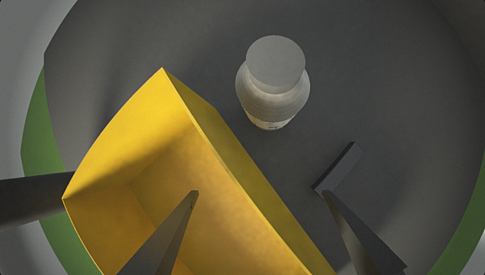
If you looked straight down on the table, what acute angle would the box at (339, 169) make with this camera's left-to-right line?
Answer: 45°
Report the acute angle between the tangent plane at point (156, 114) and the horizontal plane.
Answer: 90°
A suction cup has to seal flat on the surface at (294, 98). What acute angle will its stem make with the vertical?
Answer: 60°
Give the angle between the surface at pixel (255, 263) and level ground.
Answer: 0°
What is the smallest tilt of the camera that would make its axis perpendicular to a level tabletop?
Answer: 8°
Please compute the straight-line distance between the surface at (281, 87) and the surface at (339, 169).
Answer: 130mm
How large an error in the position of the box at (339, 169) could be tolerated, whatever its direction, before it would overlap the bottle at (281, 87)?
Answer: 69mm
